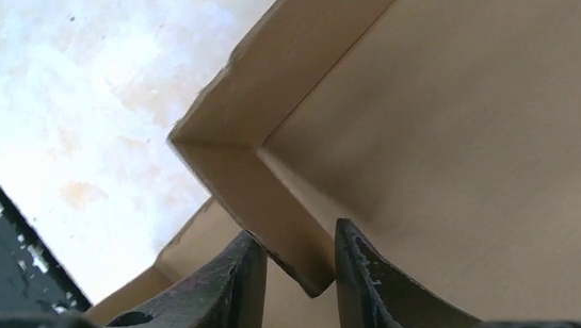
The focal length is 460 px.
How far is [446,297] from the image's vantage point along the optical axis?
17.3cm

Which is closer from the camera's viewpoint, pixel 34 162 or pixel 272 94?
pixel 272 94

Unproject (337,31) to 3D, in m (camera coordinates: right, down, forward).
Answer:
(0.016, -0.044, 0.153)

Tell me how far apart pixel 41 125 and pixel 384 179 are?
0.149 metres

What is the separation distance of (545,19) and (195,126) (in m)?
0.123

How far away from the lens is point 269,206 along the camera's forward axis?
15.2 centimetres

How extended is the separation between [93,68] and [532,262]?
0.623 ft

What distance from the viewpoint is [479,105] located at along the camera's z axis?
162 mm

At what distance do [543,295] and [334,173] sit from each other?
3.53 inches

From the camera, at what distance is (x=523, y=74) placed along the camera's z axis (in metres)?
0.157

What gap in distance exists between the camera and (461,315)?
0.250 ft

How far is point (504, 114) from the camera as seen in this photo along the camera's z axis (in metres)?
0.161

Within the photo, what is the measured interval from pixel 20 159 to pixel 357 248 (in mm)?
168

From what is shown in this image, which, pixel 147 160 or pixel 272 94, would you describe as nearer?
pixel 272 94

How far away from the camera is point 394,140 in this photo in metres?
0.170

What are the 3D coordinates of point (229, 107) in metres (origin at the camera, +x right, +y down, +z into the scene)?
(-0.019, -0.018, 0.144)

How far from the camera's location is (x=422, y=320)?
0.235ft

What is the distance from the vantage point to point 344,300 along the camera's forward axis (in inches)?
4.90

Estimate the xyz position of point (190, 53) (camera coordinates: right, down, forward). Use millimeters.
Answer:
(-40, -44, 186)

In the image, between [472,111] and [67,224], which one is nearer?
[472,111]
